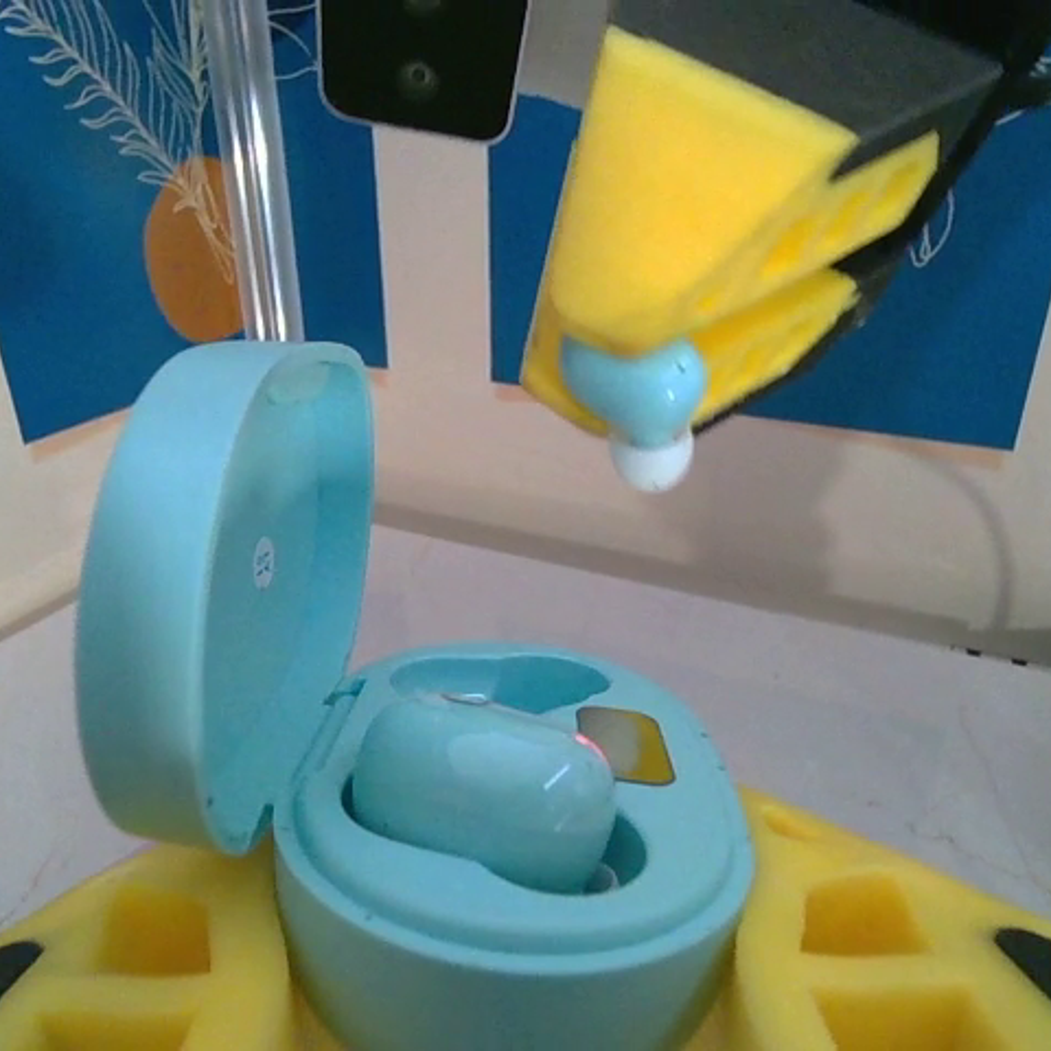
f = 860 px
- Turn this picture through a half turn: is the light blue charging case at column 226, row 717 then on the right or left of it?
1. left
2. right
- 2. right
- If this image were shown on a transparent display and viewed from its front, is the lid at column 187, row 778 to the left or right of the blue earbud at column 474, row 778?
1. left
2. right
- 1. left
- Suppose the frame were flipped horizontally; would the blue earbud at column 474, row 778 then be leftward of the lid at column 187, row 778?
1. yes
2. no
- 1. yes
